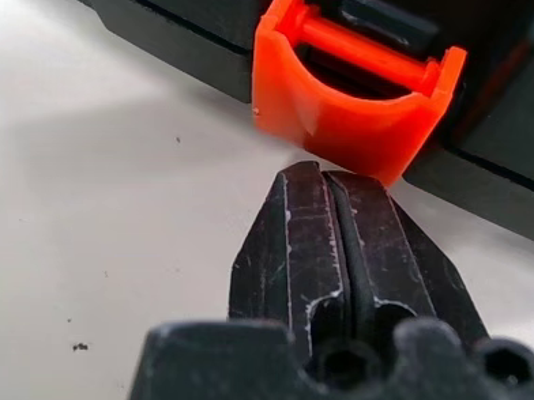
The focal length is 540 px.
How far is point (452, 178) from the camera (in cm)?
8.6
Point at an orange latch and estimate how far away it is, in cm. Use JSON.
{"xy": [353, 104], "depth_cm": 6.8}
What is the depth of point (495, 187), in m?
0.082
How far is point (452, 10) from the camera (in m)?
0.070
